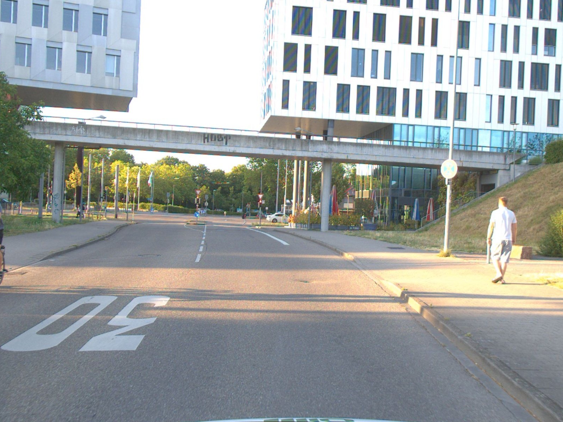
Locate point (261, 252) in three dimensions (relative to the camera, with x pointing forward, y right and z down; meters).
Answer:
(20.79, -0.74, 1.45)

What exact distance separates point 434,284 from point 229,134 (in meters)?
36.9

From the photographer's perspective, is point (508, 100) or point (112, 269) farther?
point (508, 100)

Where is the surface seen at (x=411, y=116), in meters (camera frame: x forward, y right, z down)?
(56.98, 13.00, -9.02)

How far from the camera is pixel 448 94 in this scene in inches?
2267

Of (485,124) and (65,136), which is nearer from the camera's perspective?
(65,136)

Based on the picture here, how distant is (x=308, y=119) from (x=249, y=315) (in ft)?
164

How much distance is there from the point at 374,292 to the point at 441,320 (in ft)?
10.1

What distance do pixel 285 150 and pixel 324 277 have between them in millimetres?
31141

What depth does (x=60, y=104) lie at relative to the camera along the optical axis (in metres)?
62.4

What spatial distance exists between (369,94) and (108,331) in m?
52.0

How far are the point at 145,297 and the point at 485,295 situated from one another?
5902 millimetres

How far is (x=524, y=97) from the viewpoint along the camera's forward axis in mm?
58891

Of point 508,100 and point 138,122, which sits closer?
point 138,122

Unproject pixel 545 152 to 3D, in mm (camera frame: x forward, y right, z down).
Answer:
(42959, 19946, -4224)

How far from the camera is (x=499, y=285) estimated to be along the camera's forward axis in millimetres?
11330

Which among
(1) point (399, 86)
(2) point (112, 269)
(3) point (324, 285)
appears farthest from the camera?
(1) point (399, 86)

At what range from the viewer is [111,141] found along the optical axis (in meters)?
42.1

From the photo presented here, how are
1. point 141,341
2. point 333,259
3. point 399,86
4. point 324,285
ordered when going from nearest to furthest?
1. point 141,341
2. point 324,285
3. point 333,259
4. point 399,86

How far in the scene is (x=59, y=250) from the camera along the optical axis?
736 inches

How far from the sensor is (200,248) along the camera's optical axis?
22.3 metres

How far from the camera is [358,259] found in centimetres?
1788

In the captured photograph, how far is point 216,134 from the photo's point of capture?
141ft
